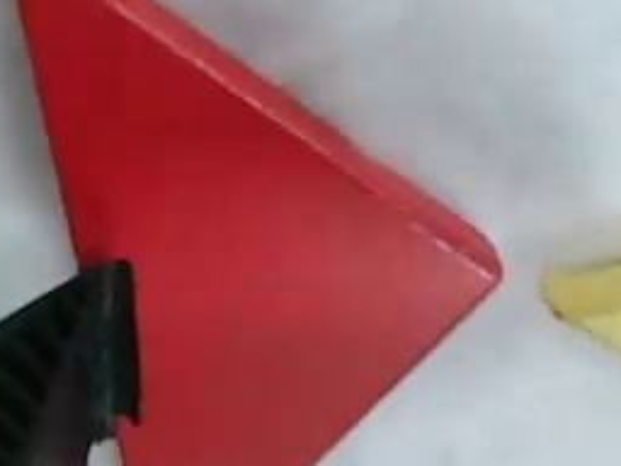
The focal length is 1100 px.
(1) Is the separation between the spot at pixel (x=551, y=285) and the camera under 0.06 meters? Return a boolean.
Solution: false
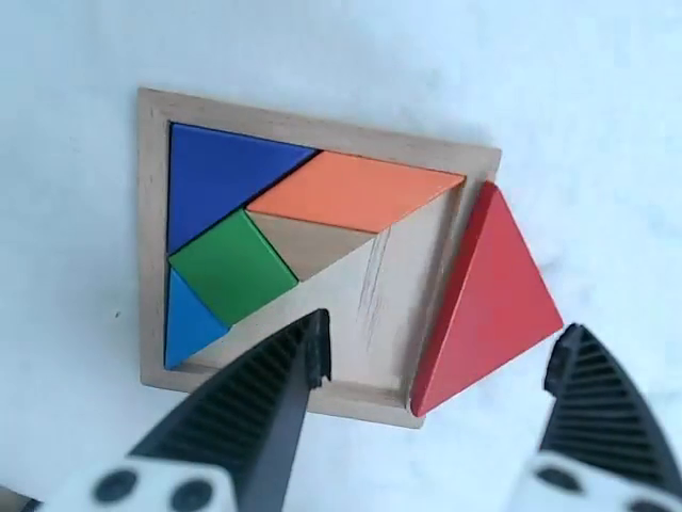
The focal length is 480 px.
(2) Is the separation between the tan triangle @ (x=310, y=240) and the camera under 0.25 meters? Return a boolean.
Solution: true
